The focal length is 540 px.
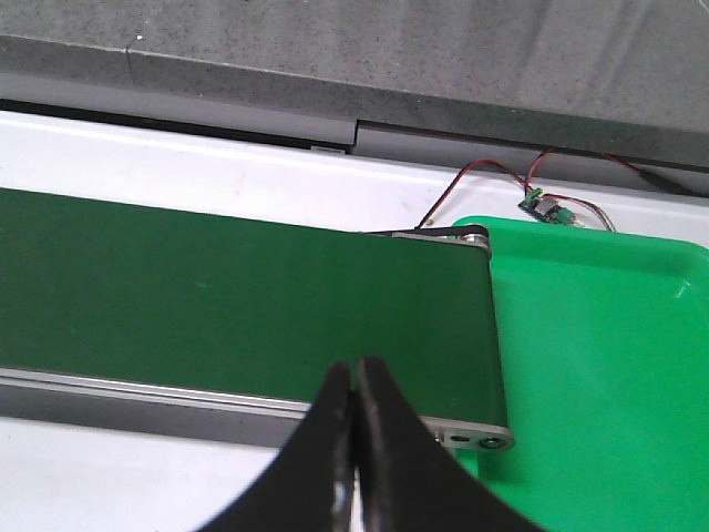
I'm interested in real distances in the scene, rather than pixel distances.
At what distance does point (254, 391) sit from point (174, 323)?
0.07 m

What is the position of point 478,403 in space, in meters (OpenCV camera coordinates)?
(0.078, 0.093, 0.338)

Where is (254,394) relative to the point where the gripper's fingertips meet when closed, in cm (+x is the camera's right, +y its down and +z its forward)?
(-6.1, 5.3, 21.3)

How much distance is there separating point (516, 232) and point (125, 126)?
0.42 meters

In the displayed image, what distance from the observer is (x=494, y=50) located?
0.60m

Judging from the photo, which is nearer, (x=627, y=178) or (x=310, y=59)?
(x=310, y=59)

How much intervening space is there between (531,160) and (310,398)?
38.2 cm

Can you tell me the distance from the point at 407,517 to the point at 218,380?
288mm

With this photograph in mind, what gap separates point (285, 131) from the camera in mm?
586

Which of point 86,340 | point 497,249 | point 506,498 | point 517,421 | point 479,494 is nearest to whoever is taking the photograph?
point 479,494

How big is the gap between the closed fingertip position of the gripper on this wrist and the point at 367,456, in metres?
0.03

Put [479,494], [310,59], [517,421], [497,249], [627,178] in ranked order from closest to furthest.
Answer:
[479,494]
[517,421]
[497,249]
[310,59]
[627,178]

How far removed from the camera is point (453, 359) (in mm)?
358

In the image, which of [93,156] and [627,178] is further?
[627,178]

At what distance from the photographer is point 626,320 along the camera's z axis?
1.561 ft

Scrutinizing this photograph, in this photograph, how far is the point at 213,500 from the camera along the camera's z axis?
0.35 m

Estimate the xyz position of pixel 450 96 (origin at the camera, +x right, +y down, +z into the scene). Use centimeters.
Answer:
(9.5, -15.0, 52.5)

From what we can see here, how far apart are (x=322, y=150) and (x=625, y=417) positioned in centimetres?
38.2

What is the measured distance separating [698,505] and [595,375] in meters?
0.11

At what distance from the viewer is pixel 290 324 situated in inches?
14.30

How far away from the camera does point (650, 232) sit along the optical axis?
55.8 cm

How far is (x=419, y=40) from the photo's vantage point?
596mm

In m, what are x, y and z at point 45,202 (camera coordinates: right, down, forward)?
(-0.228, -0.038, 0.411)

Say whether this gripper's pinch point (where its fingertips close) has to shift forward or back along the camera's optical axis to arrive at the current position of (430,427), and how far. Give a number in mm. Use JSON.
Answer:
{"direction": "forward", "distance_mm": 211}

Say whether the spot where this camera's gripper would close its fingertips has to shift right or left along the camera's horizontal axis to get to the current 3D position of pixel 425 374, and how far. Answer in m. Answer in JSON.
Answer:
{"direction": "right", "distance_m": 0.045}

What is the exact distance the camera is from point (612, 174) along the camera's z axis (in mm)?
595

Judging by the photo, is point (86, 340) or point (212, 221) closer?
point (86, 340)
